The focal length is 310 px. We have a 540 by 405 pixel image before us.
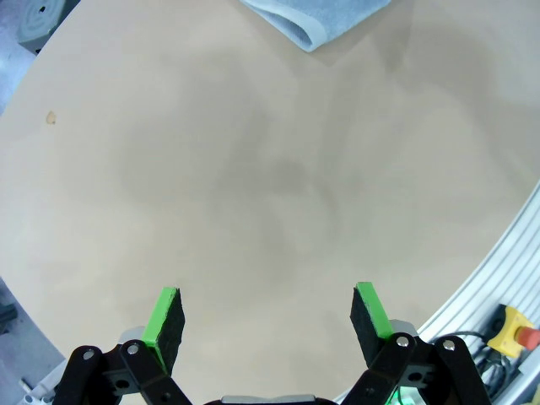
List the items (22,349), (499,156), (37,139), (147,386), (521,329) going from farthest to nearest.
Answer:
1. (22,349)
2. (521,329)
3. (37,139)
4. (499,156)
5. (147,386)

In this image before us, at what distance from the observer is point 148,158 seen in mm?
302

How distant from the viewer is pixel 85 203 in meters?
0.311

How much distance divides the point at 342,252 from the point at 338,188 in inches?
2.55

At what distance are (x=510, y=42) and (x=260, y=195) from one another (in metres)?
0.383

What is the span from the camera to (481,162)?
0.932 feet

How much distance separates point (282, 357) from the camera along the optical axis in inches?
12.44

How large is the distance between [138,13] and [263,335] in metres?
0.397

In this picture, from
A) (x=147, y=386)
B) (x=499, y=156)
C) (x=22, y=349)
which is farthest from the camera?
(x=22, y=349)

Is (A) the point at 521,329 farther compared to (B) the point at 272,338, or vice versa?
(A) the point at 521,329

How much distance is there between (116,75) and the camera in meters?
0.296

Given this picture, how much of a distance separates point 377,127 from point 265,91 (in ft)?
0.387

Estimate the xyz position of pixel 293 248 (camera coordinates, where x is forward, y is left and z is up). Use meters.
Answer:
(0.304, -0.024, -0.041)

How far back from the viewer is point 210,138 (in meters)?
0.297

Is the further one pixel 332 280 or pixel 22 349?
pixel 22 349

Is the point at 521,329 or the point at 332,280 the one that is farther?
the point at 521,329

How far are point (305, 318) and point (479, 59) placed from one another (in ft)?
1.194

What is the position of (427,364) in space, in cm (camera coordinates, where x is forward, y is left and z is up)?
(8.6, -5.5, -5.4)

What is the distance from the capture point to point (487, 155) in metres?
0.283

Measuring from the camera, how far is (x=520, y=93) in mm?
271

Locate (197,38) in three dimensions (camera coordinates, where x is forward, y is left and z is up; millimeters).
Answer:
(288, 76, 181)

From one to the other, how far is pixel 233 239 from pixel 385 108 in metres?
0.204

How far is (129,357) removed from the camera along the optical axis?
3.39 inches
